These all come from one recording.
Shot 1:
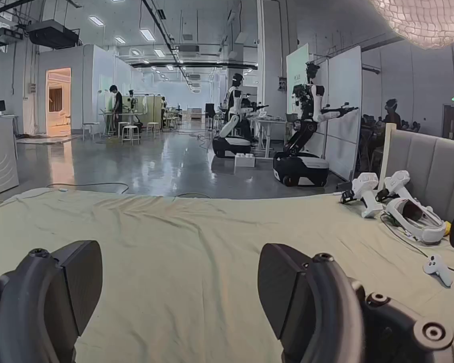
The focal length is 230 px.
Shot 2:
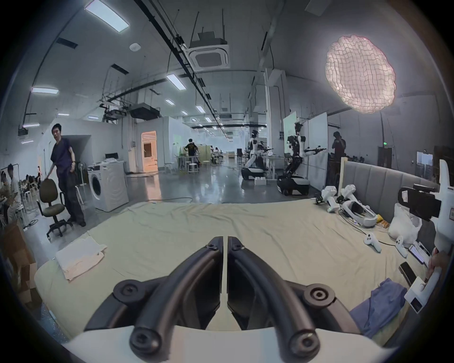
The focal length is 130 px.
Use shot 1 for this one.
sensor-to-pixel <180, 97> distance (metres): 6.78
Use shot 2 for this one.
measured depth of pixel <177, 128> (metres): 6.80
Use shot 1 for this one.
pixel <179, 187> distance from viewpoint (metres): 2.60
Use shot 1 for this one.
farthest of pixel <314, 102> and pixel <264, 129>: pixel <264, 129>
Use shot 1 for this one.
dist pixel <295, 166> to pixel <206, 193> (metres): 1.11
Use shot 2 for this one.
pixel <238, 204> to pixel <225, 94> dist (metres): 7.70
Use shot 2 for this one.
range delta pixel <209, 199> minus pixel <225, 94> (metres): -4.06
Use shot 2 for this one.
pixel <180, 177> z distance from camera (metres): 4.88
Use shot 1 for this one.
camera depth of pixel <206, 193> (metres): 2.46
